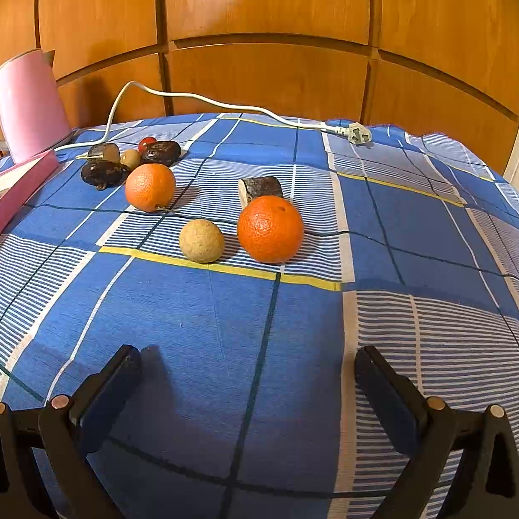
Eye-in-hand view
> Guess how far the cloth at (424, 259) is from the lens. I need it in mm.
Around 157 mm.
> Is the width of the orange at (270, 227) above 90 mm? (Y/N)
N.
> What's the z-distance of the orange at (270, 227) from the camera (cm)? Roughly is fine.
Around 13 cm.
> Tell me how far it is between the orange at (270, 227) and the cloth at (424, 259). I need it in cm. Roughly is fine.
Around 12 cm.
